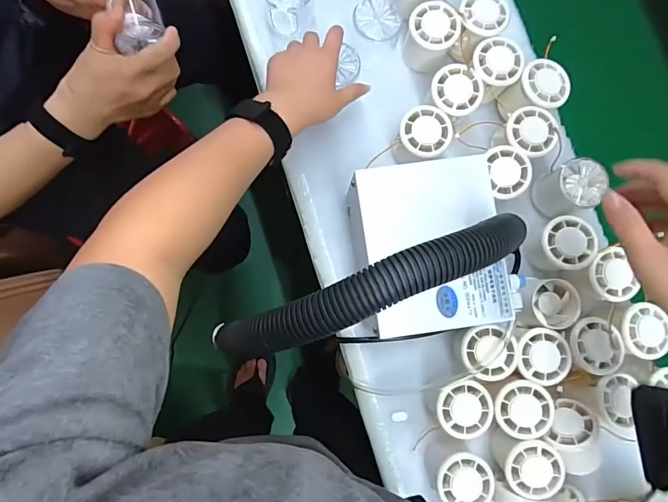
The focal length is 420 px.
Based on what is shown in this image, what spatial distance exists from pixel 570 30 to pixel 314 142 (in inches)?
16.97

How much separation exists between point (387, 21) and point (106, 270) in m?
0.40

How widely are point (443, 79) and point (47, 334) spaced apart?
0.43 m

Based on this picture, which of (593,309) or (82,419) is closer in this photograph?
(82,419)

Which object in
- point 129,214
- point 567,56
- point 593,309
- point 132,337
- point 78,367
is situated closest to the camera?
point 78,367

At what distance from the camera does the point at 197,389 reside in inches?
44.83

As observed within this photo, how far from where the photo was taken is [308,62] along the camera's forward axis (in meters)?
0.40

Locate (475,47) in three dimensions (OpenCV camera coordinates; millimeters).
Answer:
(159, -229, 473)

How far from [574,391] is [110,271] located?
473mm

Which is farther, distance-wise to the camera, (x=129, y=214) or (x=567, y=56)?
(x=567, y=56)

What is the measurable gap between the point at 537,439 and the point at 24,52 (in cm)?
73.2

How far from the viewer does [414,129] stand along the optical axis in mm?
450

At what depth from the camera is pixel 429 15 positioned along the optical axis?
464mm

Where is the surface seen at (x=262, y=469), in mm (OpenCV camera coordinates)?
(-36, 109, 213)

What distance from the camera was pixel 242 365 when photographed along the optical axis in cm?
116.3

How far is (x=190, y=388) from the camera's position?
113.2 cm

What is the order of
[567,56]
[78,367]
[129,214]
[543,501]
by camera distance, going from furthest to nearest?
[567,56], [543,501], [129,214], [78,367]

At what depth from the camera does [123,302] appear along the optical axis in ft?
0.72

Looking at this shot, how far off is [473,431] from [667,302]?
0.23 meters

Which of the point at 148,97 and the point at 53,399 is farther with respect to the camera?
the point at 148,97

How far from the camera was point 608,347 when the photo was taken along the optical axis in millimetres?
436

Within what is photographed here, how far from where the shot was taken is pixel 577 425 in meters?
0.43

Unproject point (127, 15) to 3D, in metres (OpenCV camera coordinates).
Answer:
(-0.206, -0.233, 0.413)
